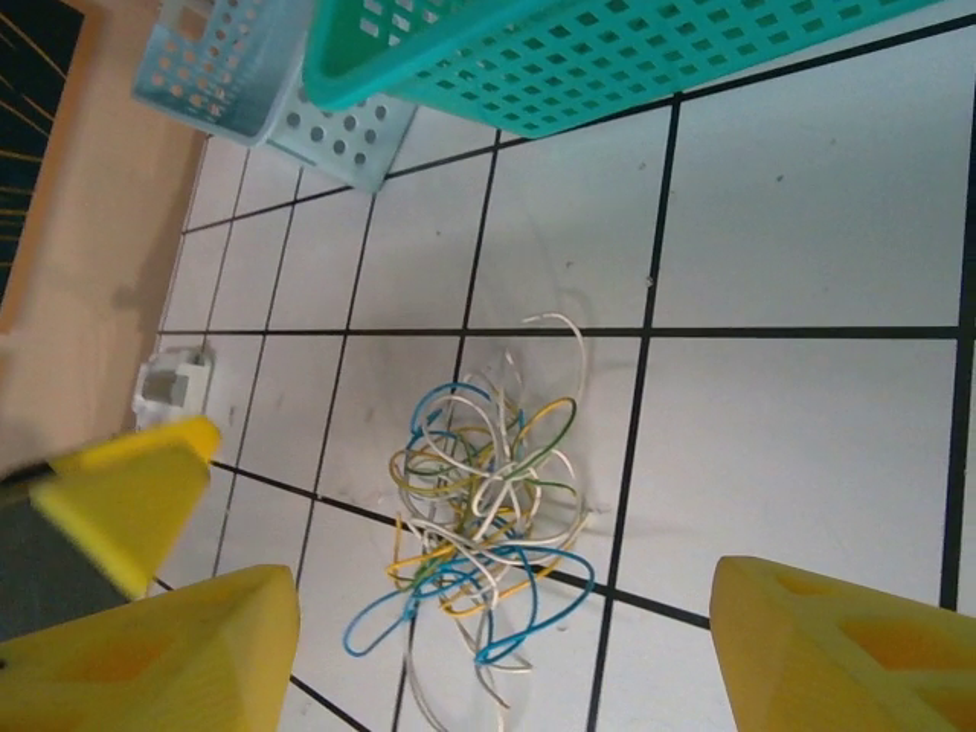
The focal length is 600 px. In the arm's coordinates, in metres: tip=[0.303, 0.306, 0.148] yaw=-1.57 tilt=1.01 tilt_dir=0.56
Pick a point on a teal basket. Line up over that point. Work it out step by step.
Teal basket: at (526, 67)
Where the gripper would land: (775, 585)
Error right in the picture ≈ -0.035 m
Error up in the picture ≈ 0.179 m
Picture right, in the arm's axes = (cos(yaw), sin(yaw)) = (cos(-1.57), sin(-1.57)) = (0.001, -1.000)
Picture up, in the arm's axes = (-sin(yaw), cos(yaw)) = (1.000, 0.001)
Move = error right × picture right + error up × picture up = -0.035 × (0.001, -1.000) + 0.179 × (1.000, 0.001) = (0.179, 0.035) m
New position = tip + move = (0.303, 0.306) + (0.179, 0.035) = (0.482, 0.341) m
Length of the move = √(0.179² + 0.035²) = 0.182 m
Already lined up (within 0.02 m)? 0.182 ≥ 0.02, so no
